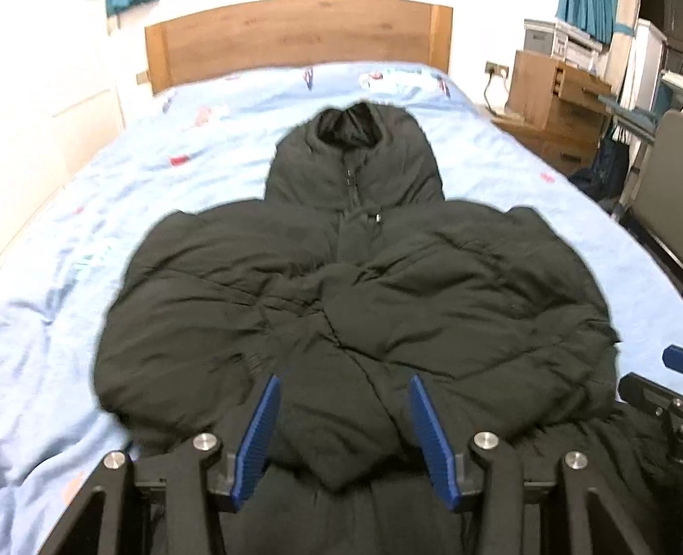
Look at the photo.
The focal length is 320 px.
1. In three-dimensional space, how far apart are pixel 319,419 and pixel 247,222, in mm?
~269 mm
2. How far off is pixel 245,88 from pixel 208,396, in mm?
It's about 1123 mm.
3. Give me the range from the camera to pixel 245,88. I need it in mm.
Somewhere near 968 mm.
4. Guess how far pixel 208,396 is from the lens. I need it in mm.
Approximately 176 mm.
5. Check: pixel 450,464 nearer than 100 mm to camera? Write 1 for yes and 0 for no.
1
6. Which of pixel 247,222 and pixel 319,419 is at the front, depth-wise?
Pixel 319,419.
7. I wonder if pixel 535,280 is further away from the camera than pixel 298,144. Write 1 for yes and 0 for no.
0
